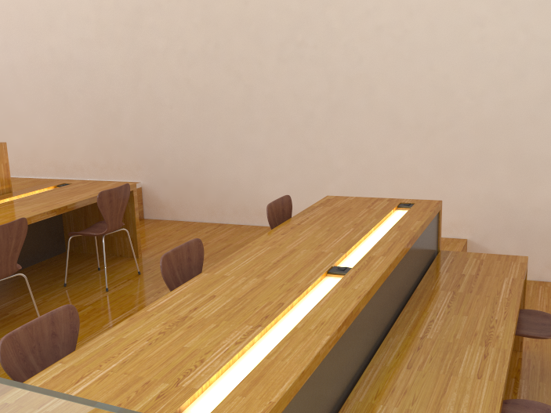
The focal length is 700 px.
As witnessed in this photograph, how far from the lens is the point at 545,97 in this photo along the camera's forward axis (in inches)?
213

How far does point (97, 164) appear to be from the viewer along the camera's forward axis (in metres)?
7.08

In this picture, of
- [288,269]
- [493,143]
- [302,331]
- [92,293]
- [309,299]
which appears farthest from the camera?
[493,143]

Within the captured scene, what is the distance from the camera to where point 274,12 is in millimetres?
6066

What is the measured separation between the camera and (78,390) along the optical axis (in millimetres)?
1963

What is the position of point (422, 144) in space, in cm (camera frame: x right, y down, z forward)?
(122, -51, 582)

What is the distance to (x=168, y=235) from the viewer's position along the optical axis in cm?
627

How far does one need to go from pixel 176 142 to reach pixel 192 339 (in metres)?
4.55

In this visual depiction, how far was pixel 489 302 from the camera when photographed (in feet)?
11.4

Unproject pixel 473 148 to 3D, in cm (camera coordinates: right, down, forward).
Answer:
(159, -46, 568)

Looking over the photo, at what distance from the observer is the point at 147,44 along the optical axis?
21.6ft

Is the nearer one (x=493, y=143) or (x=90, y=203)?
(x=90, y=203)

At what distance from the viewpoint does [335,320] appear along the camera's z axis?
8.06 feet

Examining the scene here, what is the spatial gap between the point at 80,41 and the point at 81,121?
779mm

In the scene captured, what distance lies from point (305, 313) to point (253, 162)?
3933 millimetres

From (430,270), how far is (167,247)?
101 inches

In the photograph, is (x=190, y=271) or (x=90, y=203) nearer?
(x=190, y=271)

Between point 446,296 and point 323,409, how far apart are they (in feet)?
4.86

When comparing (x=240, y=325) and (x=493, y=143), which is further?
(x=493, y=143)

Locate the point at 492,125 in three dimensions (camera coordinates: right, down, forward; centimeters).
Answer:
(171, -64, 559)

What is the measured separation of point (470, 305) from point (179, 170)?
12.7 feet

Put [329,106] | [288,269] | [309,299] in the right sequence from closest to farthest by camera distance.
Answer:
[309,299] < [288,269] < [329,106]

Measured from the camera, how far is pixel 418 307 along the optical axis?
3445 mm
